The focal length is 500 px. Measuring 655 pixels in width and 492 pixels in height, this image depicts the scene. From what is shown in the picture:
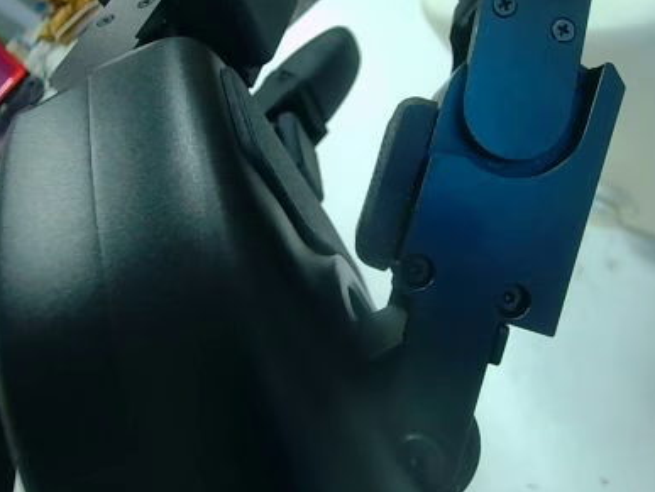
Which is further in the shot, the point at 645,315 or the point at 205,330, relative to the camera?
the point at 645,315

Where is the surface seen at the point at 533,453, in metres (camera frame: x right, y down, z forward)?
(0.097, 0.097, 0.242)

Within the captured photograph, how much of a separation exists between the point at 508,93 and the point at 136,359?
60 millimetres

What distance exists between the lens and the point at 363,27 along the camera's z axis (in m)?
0.516

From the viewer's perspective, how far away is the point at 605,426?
22.5 cm

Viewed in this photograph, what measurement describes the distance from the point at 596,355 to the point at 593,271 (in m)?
0.042

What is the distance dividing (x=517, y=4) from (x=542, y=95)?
0.015 metres

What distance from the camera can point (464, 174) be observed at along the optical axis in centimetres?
7.3

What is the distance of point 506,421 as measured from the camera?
0.255m

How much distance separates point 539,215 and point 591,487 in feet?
0.660

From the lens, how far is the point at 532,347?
0.846 feet

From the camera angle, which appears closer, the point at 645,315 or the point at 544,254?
the point at 544,254

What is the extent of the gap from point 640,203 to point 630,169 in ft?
0.090

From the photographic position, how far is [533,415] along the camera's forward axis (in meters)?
0.247

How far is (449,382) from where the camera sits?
0.074 m

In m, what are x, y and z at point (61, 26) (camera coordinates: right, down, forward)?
(-1.017, -0.844, 1.943)

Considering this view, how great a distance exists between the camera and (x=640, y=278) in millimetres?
234

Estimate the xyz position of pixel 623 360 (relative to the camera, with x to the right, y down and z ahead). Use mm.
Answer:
(137, 53, 229)

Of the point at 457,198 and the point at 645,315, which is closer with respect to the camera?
the point at 457,198

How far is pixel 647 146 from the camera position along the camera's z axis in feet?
0.536
